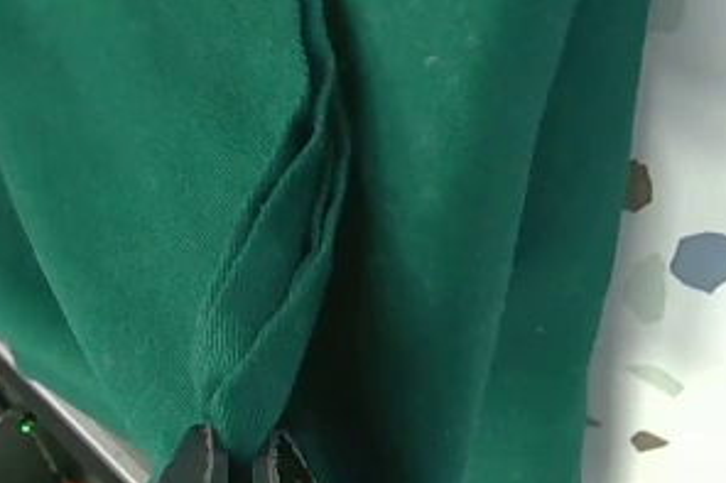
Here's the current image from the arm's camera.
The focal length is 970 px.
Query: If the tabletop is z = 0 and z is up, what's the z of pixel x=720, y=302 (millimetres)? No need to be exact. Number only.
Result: 0
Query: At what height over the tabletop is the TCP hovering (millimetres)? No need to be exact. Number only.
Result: 98
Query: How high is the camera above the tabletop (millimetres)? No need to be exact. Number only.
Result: 156
